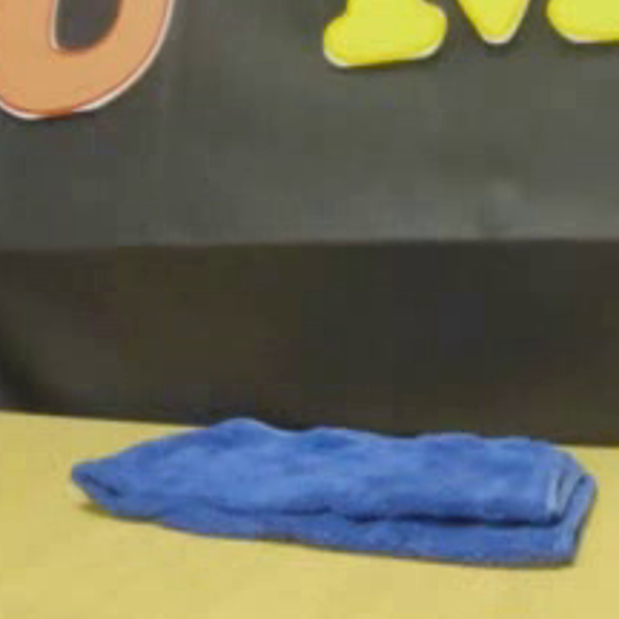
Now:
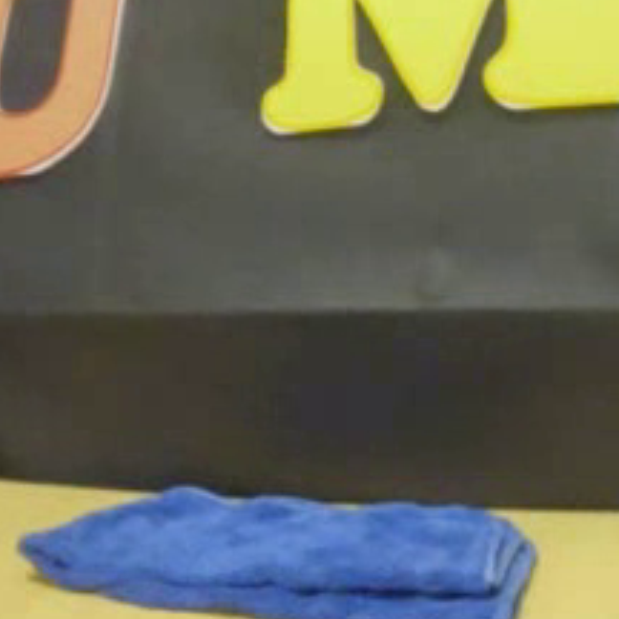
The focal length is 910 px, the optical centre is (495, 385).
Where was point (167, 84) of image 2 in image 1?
[227, 20]
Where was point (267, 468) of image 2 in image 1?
[325, 397]
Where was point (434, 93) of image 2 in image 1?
[497, 25]
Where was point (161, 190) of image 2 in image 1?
[222, 123]
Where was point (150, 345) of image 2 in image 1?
[209, 279]
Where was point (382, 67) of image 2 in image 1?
[445, 0]
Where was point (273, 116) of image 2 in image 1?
[335, 49]
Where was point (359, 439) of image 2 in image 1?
[419, 373]
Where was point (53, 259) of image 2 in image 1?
[110, 192]
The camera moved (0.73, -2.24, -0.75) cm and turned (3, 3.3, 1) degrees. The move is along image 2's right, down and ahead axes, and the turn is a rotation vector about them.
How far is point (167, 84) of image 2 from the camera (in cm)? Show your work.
Same point in image 1: (227, 20)
Lens distortion: too large to triangulate
Depth ≈ 77.2 cm
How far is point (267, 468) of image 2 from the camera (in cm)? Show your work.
Same point in image 1: (325, 397)
Lens distortion: too large to triangulate
Depth ≈ 78.7 cm
